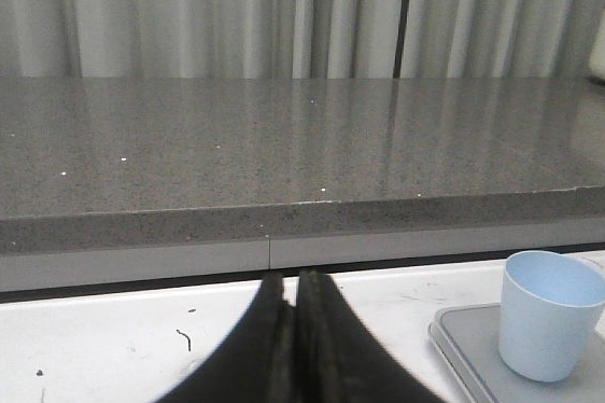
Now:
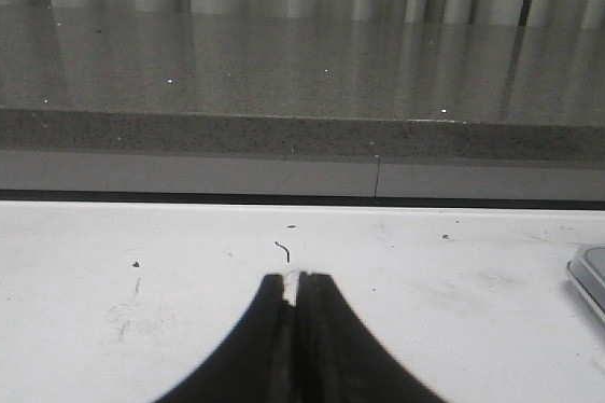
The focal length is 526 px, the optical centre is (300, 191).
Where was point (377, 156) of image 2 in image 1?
[267, 236]
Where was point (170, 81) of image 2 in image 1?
[64, 173]
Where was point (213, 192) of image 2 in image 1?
[114, 282]
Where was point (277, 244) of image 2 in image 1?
[178, 331]
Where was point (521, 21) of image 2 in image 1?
[395, 69]
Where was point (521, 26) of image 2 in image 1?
[395, 78]
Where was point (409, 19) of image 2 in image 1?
[296, 75]
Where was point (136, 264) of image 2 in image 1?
[39, 373]
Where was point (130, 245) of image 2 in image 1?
[31, 351]
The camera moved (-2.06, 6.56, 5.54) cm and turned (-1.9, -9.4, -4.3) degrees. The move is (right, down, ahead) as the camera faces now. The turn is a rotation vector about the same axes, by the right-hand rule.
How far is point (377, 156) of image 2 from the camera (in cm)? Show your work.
In image 1: (267, 236)
Lens distortion: small
With the camera's turn undone = (267, 236) rotated by (1.9, 9.4, 4.3) degrees = (351, 219)
Parallax in y = 219 - 156 = 63 px
Pixels from centre = 219 - 191 = 28 px
Depth = (focal length · move down - pixels from centre · move ahead) / parallax = (526 · 6.56 - 28 · 5.54) / 63 = (3450.56 - 155.12) / 63 = 3295.44 / 63 = 52.3 cm
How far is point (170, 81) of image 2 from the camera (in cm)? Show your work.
In image 1: (64, 173)
Lens distortion: small
With the camera's turn undone = (64, 173) rotated by (1.9, 9.4, 4.3) degrees = (163, 143)
Parallax in y = 143 - 81 = 62 px
Pixels from centre = 143 - 191 = -48 px
Depth = (focal length · move down - pixels from centre · move ahead) / parallax = (526 · 6.56 - (-48) · 5.54) / 62 = (3450.56 - (-265.92)) / 62 = 3716.48 / 62 = 59.9 cm
